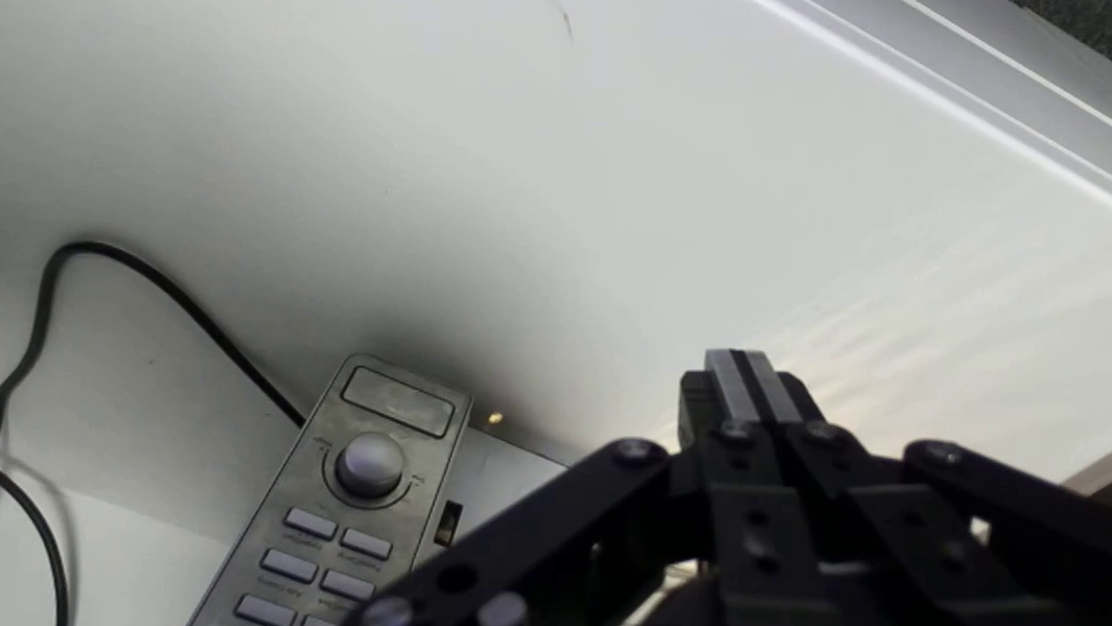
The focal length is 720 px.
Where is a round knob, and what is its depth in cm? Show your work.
Pixel: (368, 470)
Opposite edges: (356, 494), (385, 436)
Size in the image = √((385 − 356)² + (494 − 436)²) = 65 px
Physical size ≈ 3.1 cm
Distance = focal length × physical size / size in the image = 720 × 3.1 / 65 = 34.3 cm
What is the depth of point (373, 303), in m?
0.415
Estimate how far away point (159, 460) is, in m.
0.541
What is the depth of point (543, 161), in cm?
34.4
